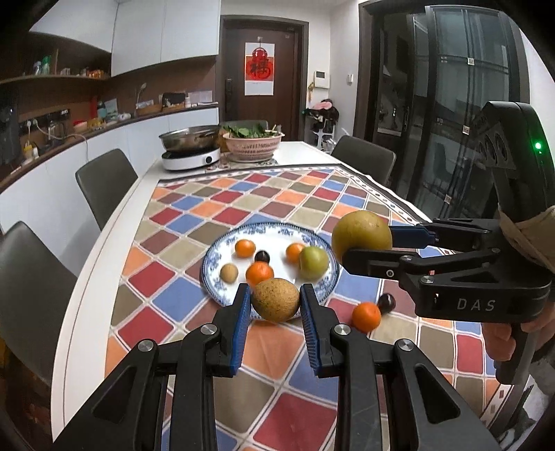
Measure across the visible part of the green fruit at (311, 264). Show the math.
Actual size: about 4.8 cm
Endpoints: (298, 264), (330, 264)
Size in pixels = 330 - 298 = 32 px
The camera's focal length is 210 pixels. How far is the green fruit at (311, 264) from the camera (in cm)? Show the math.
Distance from the camera = focal length * actual size / size in pixels = 210 * 4.8 / 32 = 31.5 cm
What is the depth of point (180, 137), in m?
0.671
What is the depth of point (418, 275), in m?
0.093
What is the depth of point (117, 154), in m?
0.739
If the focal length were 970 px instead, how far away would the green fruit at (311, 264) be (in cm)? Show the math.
Distance from the camera = focal length * actual size / size in pixels = 970 * 4.8 / 32 = 145.5 cm
